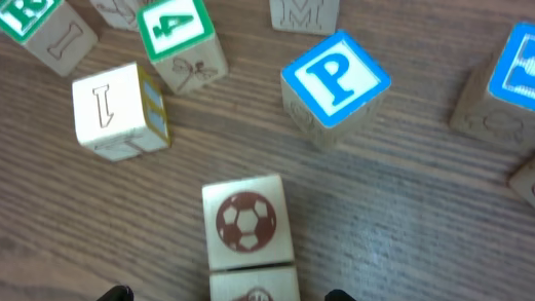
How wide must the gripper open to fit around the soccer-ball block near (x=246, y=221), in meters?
0.021 m.

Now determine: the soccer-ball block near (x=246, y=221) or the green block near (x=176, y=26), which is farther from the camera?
The green block.

